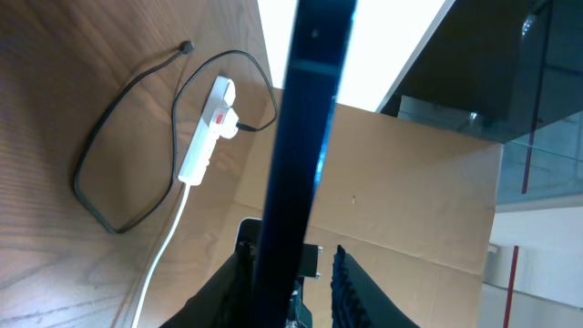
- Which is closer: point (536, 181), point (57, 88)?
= point (57, 88)
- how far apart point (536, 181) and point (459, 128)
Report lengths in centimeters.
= 159.0
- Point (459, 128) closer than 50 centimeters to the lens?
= Nope
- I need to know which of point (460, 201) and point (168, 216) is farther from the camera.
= point (460, 201)
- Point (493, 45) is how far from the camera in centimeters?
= 66.1
